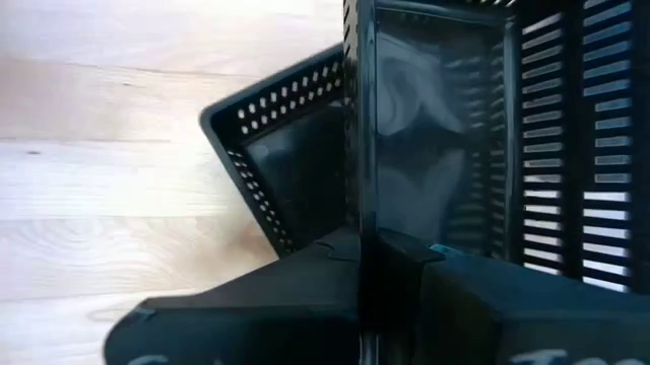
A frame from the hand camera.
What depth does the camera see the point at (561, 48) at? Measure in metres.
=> The camera is 0.149 m from the point at (561, 48).
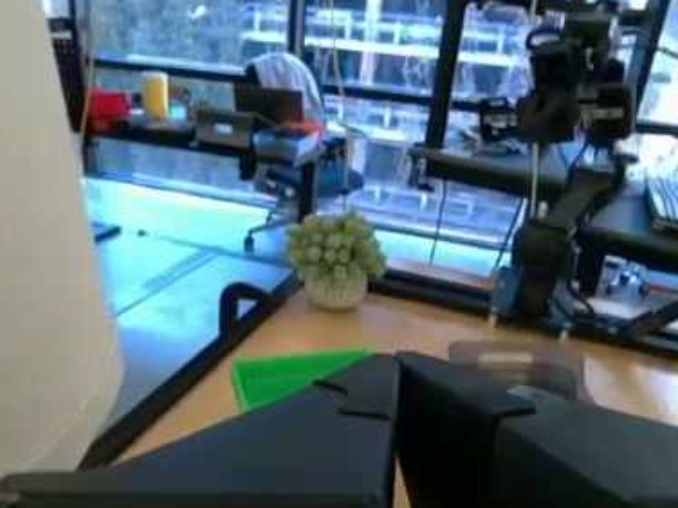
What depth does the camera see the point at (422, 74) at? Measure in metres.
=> The camera is 3.444 m from the point at (422, 74).
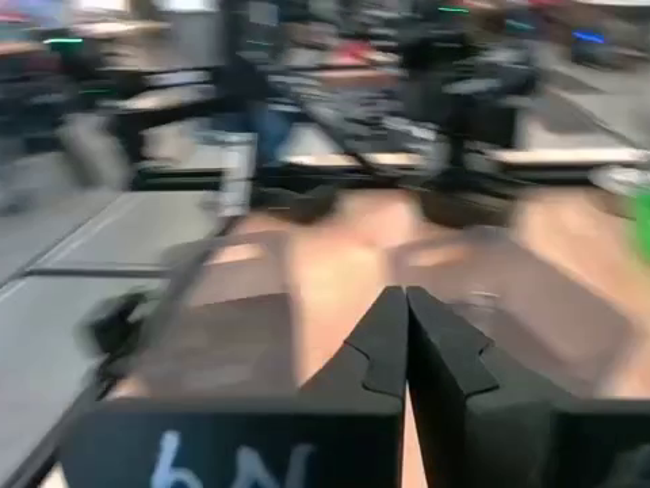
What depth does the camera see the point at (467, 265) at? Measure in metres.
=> The camera is 0.564 m from the point at (467, 265).
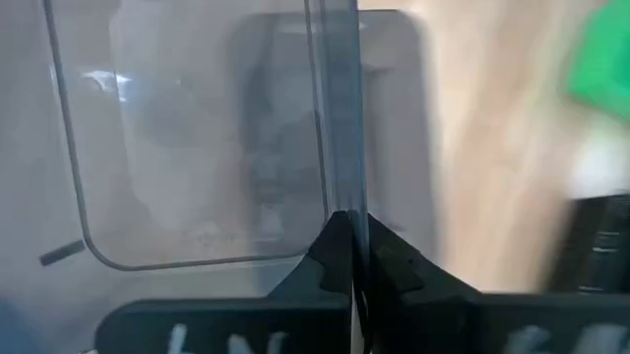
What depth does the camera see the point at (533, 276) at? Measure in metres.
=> The camera is 0.351 m from the point at (533, 276).
